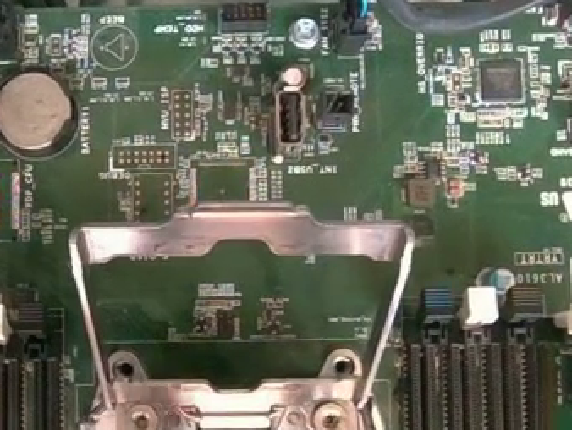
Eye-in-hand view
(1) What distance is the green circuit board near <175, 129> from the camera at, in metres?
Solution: approx. 0.177 metres
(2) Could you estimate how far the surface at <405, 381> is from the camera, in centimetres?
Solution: approx. 17.2 centimetres
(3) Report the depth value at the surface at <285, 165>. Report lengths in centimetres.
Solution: approx. 17.9 centimetres
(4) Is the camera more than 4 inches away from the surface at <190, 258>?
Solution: yes
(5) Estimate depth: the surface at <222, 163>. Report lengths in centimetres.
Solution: approx. 17.7 centimetres
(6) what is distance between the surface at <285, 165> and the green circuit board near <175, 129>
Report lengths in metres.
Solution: approx. 0.030 metres
